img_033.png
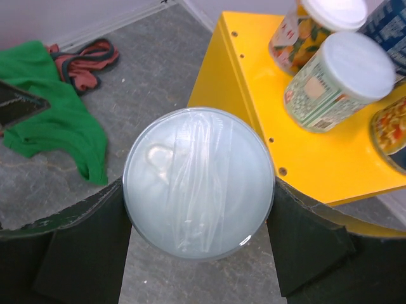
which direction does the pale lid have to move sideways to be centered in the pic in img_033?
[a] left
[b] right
a
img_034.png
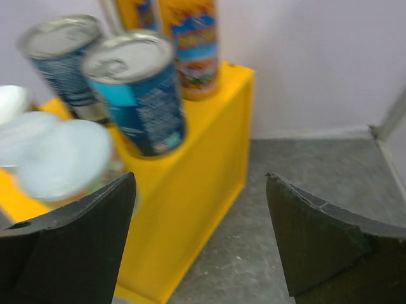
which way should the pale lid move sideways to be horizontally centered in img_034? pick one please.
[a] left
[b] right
b
